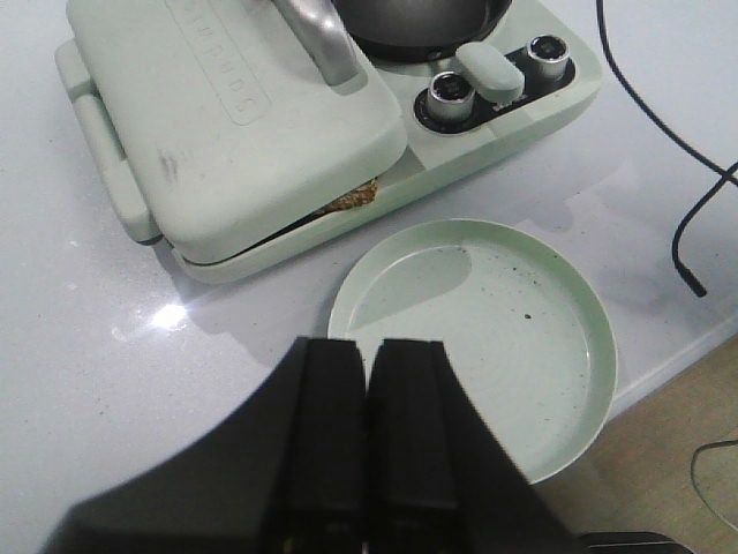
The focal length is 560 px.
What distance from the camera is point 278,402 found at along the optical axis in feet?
0.285

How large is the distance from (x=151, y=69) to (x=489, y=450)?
1.211ft

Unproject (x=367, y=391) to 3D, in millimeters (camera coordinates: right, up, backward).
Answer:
(0, -25, -101)

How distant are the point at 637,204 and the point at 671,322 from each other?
9.9cm

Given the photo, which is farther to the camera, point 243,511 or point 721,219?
point 721,219

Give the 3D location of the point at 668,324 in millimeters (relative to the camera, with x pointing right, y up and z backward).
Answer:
(205, -50, -391)

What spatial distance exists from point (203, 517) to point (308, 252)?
366 mm

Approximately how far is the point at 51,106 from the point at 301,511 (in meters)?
0.540

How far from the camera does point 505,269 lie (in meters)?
0.410

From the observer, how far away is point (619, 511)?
1.064 m

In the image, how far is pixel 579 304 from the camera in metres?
0.389

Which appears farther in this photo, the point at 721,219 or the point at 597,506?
the point at 597,506

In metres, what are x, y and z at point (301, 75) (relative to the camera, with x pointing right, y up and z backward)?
(-0.043, 0.111, -0.358)

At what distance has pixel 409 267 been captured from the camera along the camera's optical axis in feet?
1.346

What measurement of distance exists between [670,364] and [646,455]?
2.882ft

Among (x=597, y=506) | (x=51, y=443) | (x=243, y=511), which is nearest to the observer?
(x=243, y=511)

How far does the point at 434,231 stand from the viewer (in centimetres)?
41.3

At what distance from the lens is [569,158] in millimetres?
467

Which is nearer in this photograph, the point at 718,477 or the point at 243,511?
the point at 243,511

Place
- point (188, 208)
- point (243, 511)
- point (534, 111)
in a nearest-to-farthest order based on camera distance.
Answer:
point (243, 511), point (188, 208), point (534, 111)

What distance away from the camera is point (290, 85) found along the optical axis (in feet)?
1.167

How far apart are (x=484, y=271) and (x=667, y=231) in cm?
14.6

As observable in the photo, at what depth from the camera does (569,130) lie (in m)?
0.482
